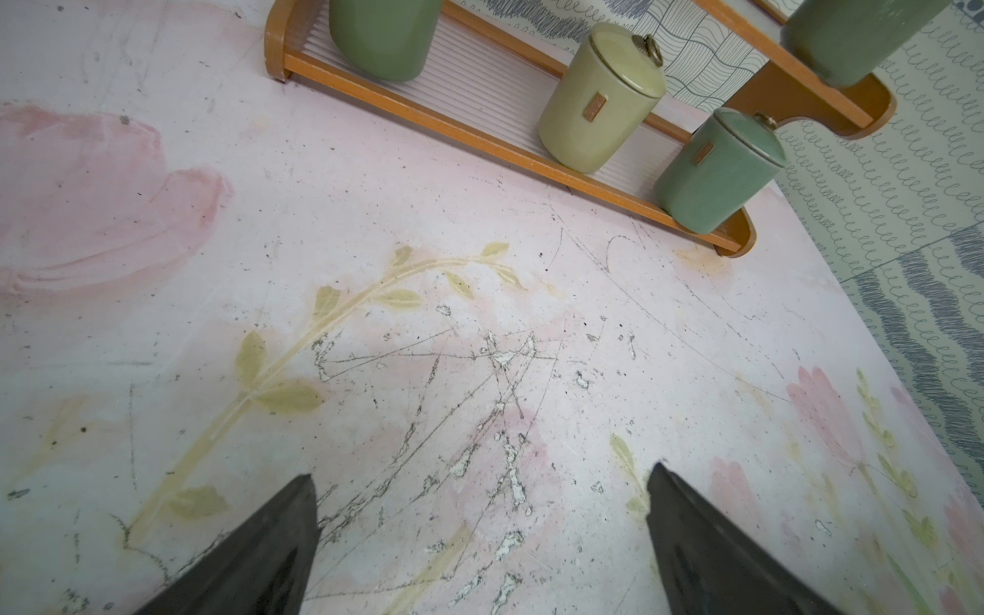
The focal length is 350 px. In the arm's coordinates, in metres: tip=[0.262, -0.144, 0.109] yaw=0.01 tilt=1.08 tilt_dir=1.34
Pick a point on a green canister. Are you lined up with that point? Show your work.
Green canister: pixel (381, 31)
Going straight down, the gripper lands at: (405, 511)
Gap right in the image ~ -0.063 m
Gap up in the image ~ 0.268 m
Image right, in the arm's axes = (cos(yaw), sin(yaw)) = (cos(0.01), sin(0.01)) = (1.000, 0.010)
Image up, in the arm's axes = (-sin(yaw), cos(yaw)) = (-0.010, 1.000)
Move = gap right * image right + gap up * image up = -0.063 * (1.000, 0.010) + 0.268 * (-0.010, 1.000) = (-0.066, 0.267) m
New position = tip + move = (0.262, -0.144) + (-0.066, 0.267) = (0.196, 0.123) m
Length of the move = sqrt((-0.066)**2 + 0.267**2) = 0.275 m
Lined up (within 0.02 m)? 0.275 >= 0.02, so no
